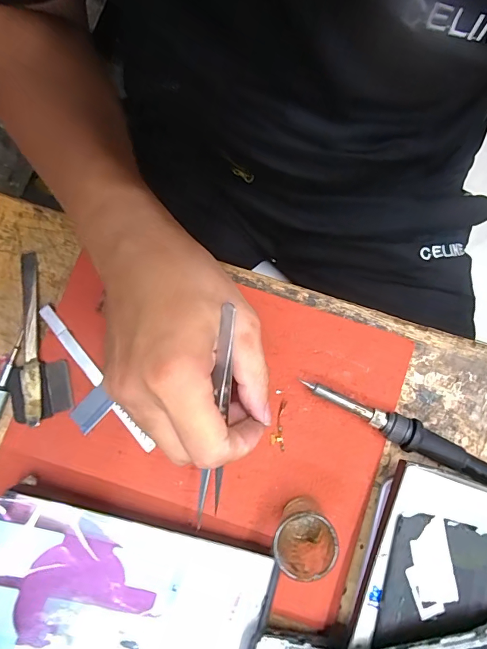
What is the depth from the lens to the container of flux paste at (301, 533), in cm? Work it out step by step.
Edge pixels: (305, 496), (305, 582)
Real size across the view ≈ 5.2 cm
Apparent size = 582 - 496 = 86 px
Focal length ≈ 400 px
Depth = focal length * real size / apparent size = 400 * 5.2 / 86 = 24.2 cm
